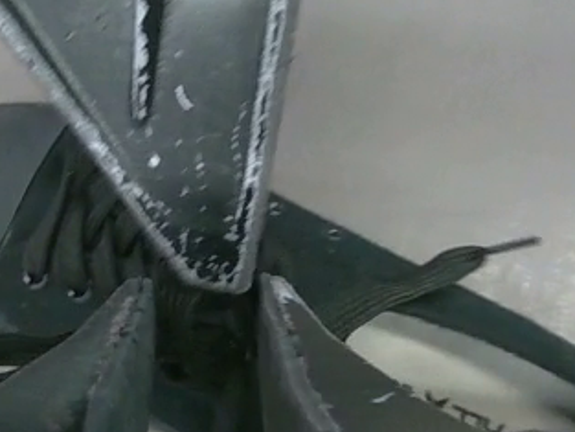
- pixel 452,70 to pixel 166,410 dist (m): 0.16
- pixel 449,173 distance from viewpoint (m): 0.26
- more distant: pixel 362,280 or pixel 89,416: pixel 362,280
